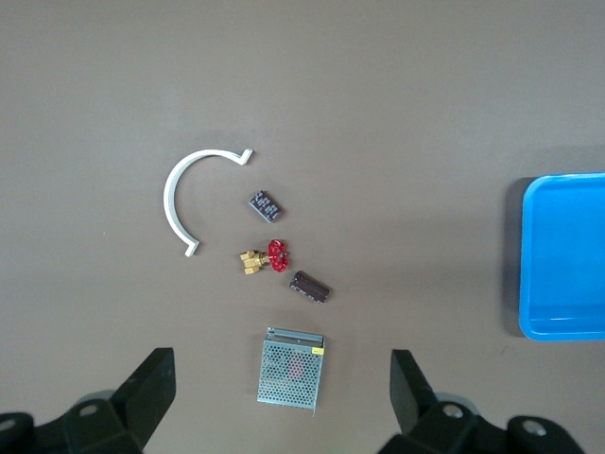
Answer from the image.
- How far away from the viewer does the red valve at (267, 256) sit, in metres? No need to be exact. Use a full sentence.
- The z-distance from the camera to the red valve at (267, 256) is 0.59 metres.
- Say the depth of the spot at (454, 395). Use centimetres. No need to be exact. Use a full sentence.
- Measured from the camera, the spot at (454, 395) is 63 centimetres away.
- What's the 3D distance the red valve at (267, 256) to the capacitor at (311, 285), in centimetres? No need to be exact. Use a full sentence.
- The distance of the red valve at (267, 256) from the capacitor at (311, 285) is about 9 centimetres.
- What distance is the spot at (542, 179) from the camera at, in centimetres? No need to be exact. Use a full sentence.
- The camera sees the spot at (542, 179) at a depth of 54 centimetres.
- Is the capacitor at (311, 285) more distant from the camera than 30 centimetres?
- yep
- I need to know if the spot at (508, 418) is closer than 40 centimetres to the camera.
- nope
